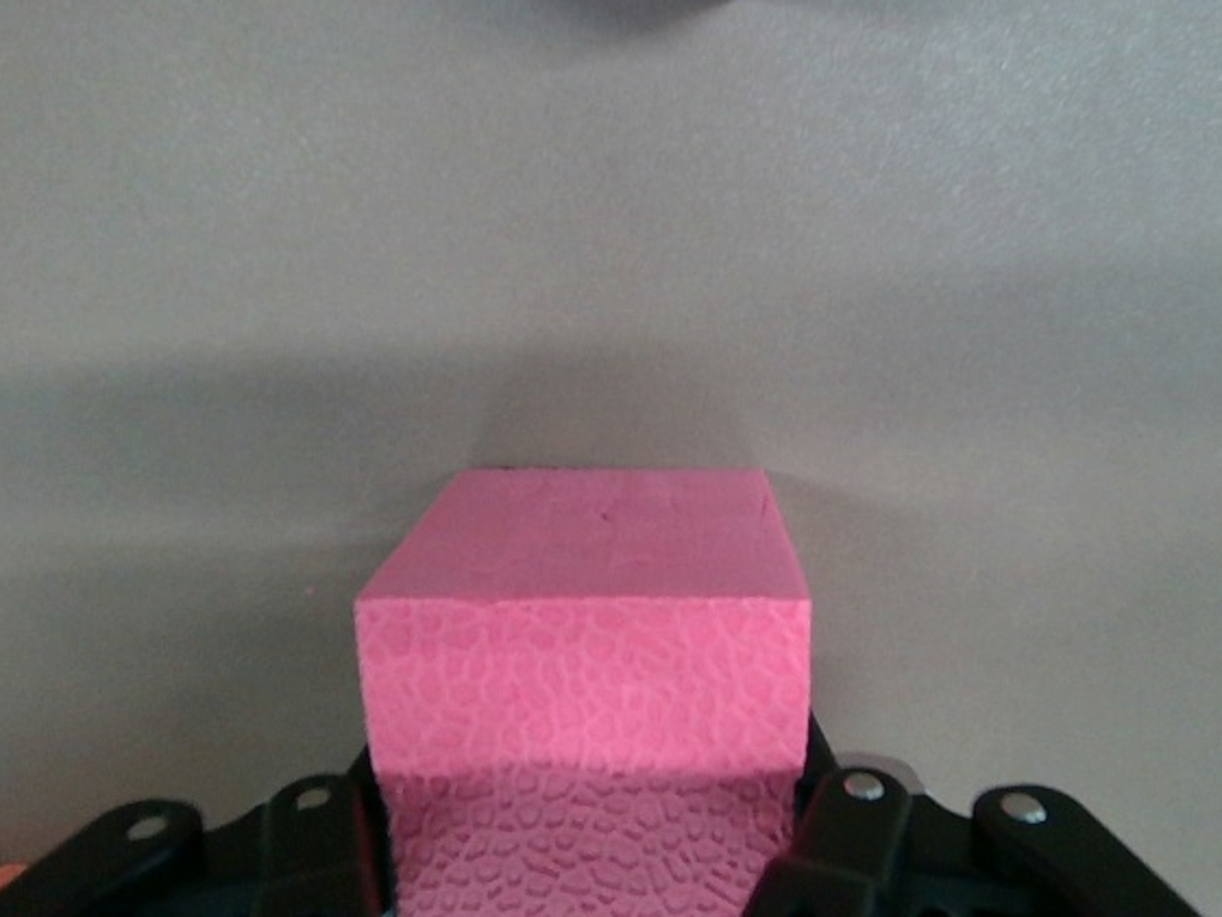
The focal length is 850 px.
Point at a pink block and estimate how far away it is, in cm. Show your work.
Position in the image: (584, 639)
Edges: (364, 693), (807, 693)
Size in pixels = 807 - 364 = 443 px
True size ≈ 5.7 cm
Depth = focal length × true size / size in pixels = 850 × 5.7 / 443 = 10.9 cm
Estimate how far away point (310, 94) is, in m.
0.155
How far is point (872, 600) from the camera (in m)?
0.171
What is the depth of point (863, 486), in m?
0.166
